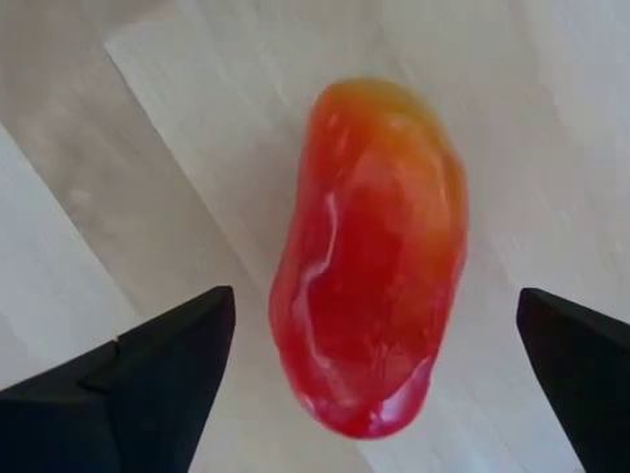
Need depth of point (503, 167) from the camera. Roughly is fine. 17 centimeters
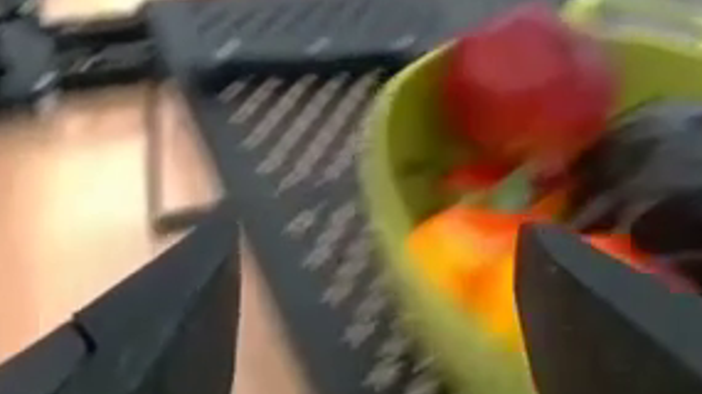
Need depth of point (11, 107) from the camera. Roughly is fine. 54 centimeters
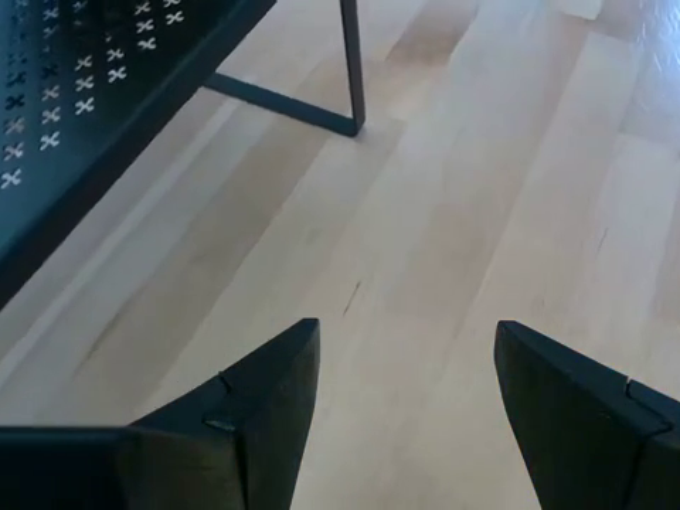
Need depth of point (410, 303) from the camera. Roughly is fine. 27 centimeters
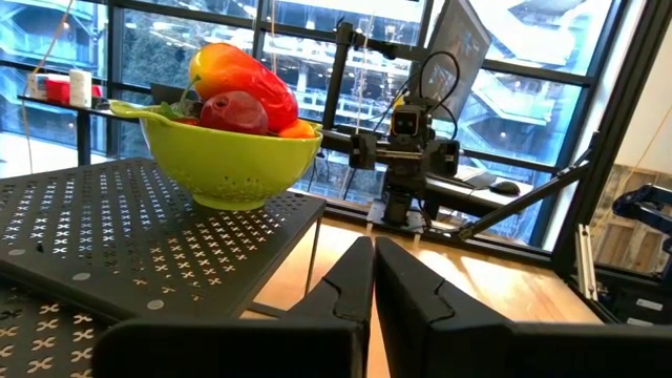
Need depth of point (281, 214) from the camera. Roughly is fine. 30 centimeters
